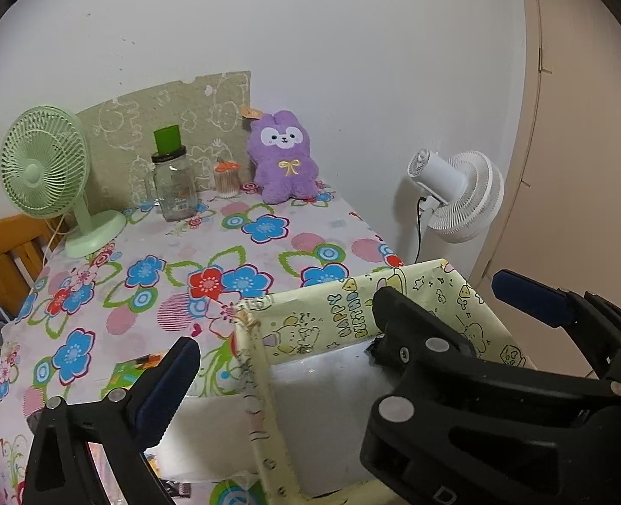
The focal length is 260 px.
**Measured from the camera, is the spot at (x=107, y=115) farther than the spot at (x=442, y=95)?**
no

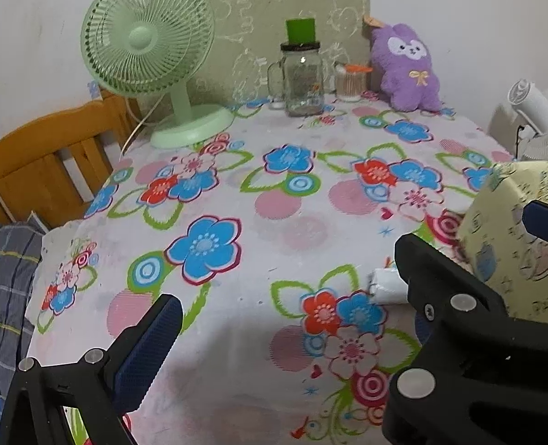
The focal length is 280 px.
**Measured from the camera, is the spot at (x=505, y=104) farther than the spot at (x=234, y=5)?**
yes

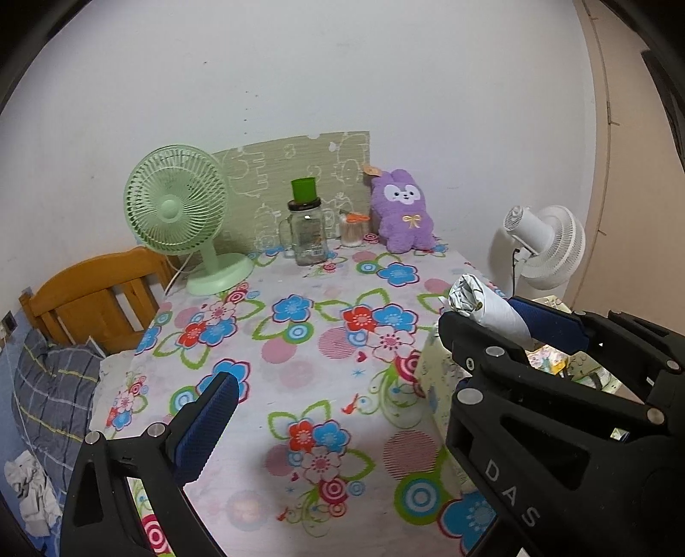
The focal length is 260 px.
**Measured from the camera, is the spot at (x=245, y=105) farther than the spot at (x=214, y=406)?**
yes

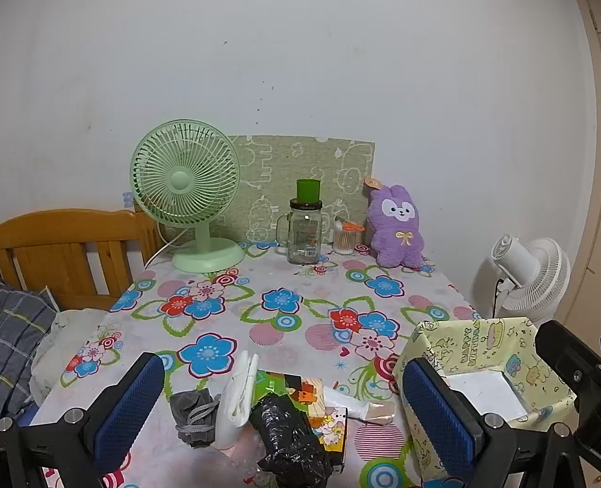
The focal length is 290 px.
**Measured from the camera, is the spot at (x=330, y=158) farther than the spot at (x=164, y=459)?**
yes

